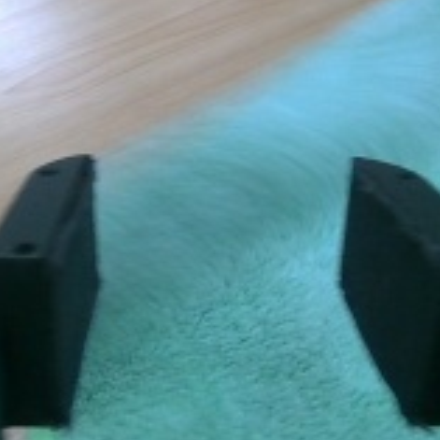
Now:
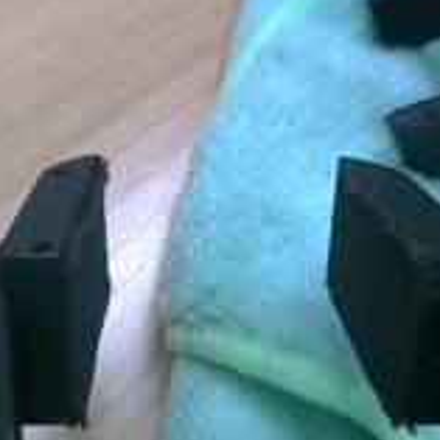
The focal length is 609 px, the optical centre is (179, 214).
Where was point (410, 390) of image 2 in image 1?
on the gripper
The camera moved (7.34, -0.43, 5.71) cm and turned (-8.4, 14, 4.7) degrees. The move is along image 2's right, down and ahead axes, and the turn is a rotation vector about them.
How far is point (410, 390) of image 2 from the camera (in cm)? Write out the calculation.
In image 1: it moves with the camera, so can't triangulate
Depth by eye ≈ 7.4 cm
